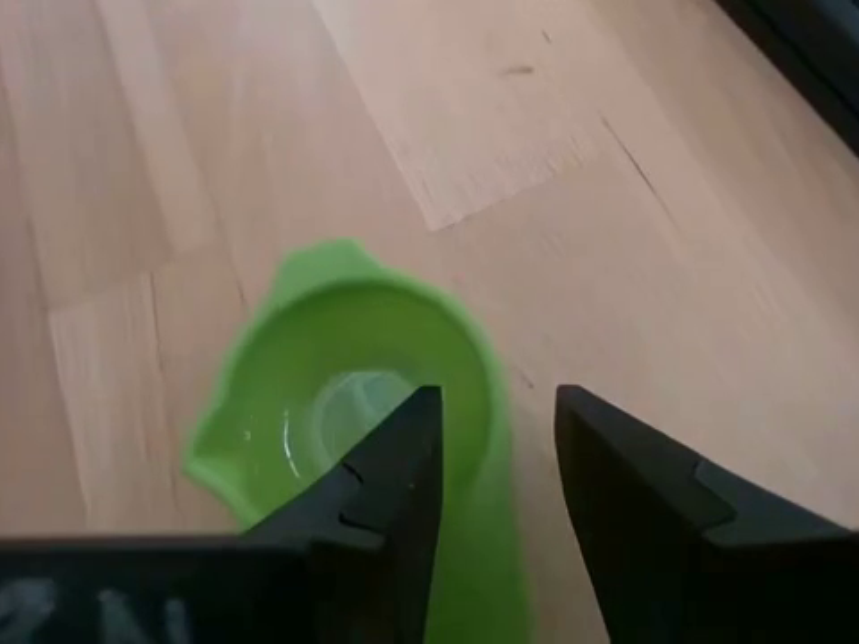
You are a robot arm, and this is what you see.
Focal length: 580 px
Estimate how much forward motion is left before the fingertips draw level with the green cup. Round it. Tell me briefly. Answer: The green cup: 2 centimetres.
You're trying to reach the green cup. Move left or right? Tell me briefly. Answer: Confirmed: left.
